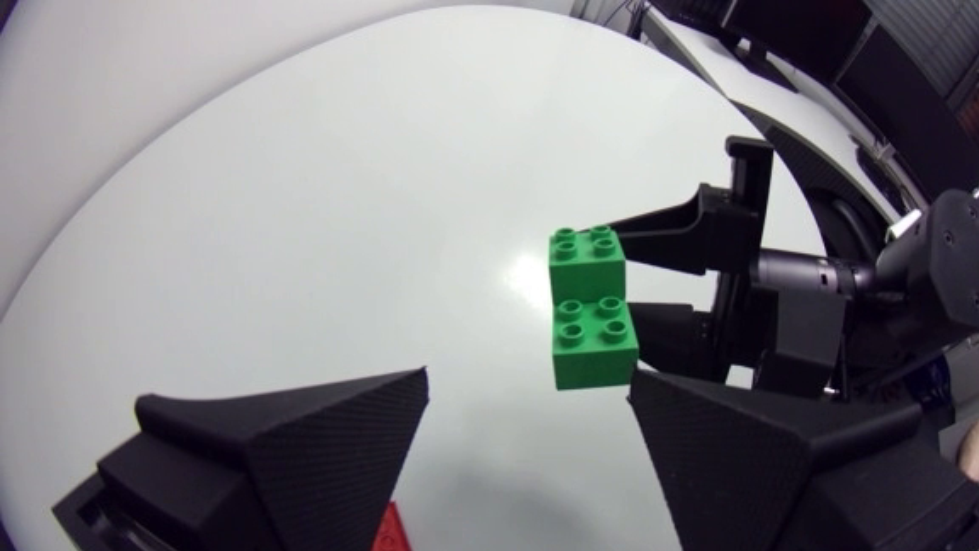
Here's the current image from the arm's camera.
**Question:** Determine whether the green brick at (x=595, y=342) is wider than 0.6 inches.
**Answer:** yes

